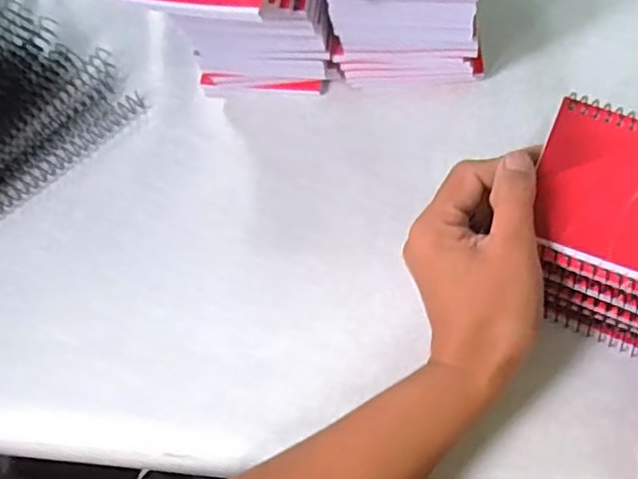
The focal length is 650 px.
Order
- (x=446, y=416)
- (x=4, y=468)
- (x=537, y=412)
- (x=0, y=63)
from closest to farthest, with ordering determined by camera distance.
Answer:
(x=446, y=416) → (x=537, y=412) → (x=0, y=63) → (x=4, y=468)

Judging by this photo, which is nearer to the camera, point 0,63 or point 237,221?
point 237,221

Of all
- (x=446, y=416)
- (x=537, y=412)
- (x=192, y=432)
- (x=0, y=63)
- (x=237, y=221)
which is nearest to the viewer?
(x=446, y=416)

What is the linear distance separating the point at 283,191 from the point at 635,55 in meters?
0.248

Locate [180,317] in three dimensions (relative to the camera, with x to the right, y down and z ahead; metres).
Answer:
(-0.078, 0.047, 0.392)

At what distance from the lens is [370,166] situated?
0.404m

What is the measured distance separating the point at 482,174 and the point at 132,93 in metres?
0.256

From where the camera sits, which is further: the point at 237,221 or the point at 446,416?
the point at 237,221

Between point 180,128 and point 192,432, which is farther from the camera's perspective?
point 180,128

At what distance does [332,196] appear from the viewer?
40.3 cm

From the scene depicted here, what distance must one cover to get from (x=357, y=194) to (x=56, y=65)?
0.226m

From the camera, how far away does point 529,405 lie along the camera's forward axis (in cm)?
33.4

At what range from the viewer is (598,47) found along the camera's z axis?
0.417m

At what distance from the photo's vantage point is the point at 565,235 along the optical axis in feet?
0.965

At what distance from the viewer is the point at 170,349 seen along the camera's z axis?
1.274 feet

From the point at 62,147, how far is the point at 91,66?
0.201 ft

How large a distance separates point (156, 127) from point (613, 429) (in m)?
0.337

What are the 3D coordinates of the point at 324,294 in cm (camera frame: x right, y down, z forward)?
(0.5, 3.3, 37.7)

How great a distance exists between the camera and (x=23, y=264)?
1.397 ft

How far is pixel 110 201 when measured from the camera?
0.431 metres

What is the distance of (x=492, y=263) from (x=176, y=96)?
0.859 ft

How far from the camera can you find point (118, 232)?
42.0 cm

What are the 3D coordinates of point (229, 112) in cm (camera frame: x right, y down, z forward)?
(-5.5, -8.2, 44.1)
